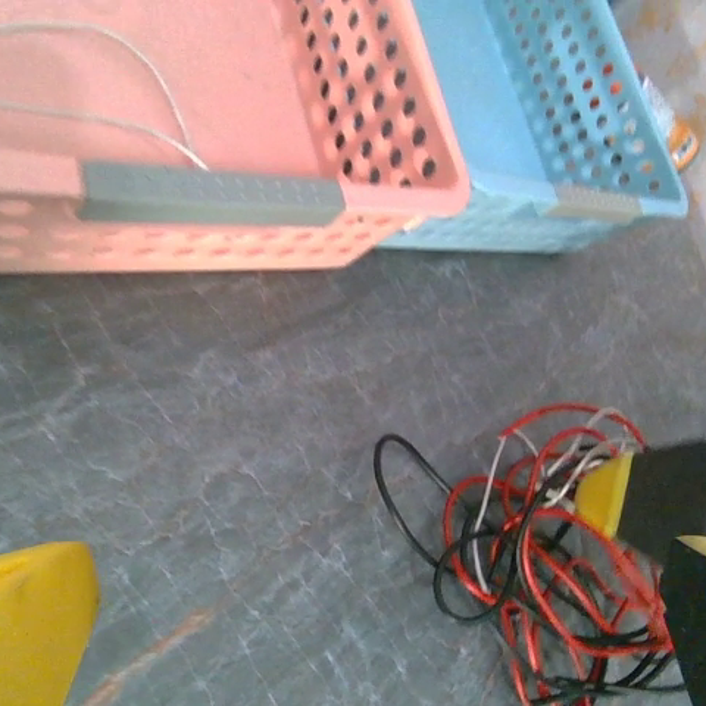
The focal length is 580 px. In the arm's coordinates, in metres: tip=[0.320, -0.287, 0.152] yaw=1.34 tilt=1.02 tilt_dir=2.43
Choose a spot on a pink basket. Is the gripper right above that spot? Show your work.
Pink basket: at (311, 103)
Going straight down, the gripper lands at: (136, 587)
Offset right in the picture ≈ 0.047 m
Offset up in the picture ≈ 0.233 m
Picture right, in the arm's axes = (cos(yaw), sin(yaw)) = (cos(1.34), sin(1.34)) = (0.229, 0.973)
Picture up, in the arm's axes = (-sin(yaw), cos(yaw)) = (-0.973, 0.229)
Move = offset right * picture right + offset up * picture up = 0.047 * (0.229, 0.973) + 0.233 * (-0.973, 0.229) = (-0.216, 0.099) m
New position = tip + move = (0.320, -0.287) + (-0.216, 0.099) = (0.104, -0.188) m
Distance to move = sqrt((-0.216)^2 + 0.099^2) = 0.238 m
Lined up (within 0.02 m)? 0.238 >= 0.02, so no
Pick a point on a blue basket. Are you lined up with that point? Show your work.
Blue basket: at (567, 153)
Going straight down, the gripper lands at: (136, 587)
Offset right in the picture ≈ 0.245 m
Offset up in the picture ≈ 0.290 m
Picture right, in the arm's axes = (cos(yaw), sin(yaw)) = (cos(1.34), sin(1.34)) = (0.229, 0.973)
Picture up, in the arm's axes = (-sin(yaw), cos(yaw)) = (-0.973, 0.229)
Move = offset right * picture right + offset up * picture up = 0.245 * (0.229, 0.973) + 0.290 * (-0.973, 0.229) = (-0.226, 0.305) m
New position = tip + move = (0.320, -0.287) + (-0.226, 0.305) = (0.094, 0.018) m
Distance to move = sqrt((-0.226)^2 + 0.305^2) = 0.380 m
Lined up (within 0.02 m)? 0.380 >= 0.02, so no
